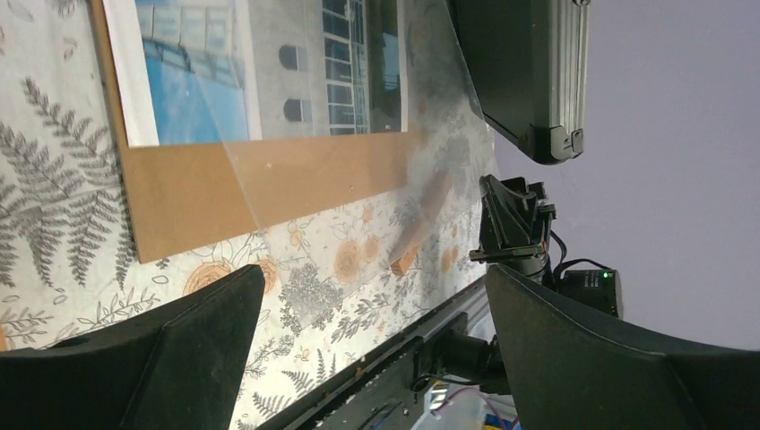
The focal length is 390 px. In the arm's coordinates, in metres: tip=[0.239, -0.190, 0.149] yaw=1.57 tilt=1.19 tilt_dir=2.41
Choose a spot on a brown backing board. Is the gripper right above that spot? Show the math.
Brown backing board: at (325, 172)
Where the gripper would land: (177, 238)
Gap right in the picture ≈ 0.132 m
Gap up in the picture ≈ 0.039 m
Picture right, in the arm's axes = (cos(yaw), sin(yaw)) = (cos(1.57), sin(1.57)) = (0.001, 1.000)
Picture up, in the arm's axes = (-sin(yaw), cos(yaw)) = (-1.000, 0.001)
Move = gap right × picture right + gap up × picture up = 0.132 × (0.001, 1.000) + 0.039 × (-1.000, 0.001) = (-0.039, 0.132) m
Target = tip + move = (0.239, -0.190) + (-0.039, 0.132) = (0.200, -0.058) m
Length of the move = √((-0.039)² + 0.132²) = 0.138 m
Lined up (within 0.02 m)? 0.138 ≥ 0.02, so no
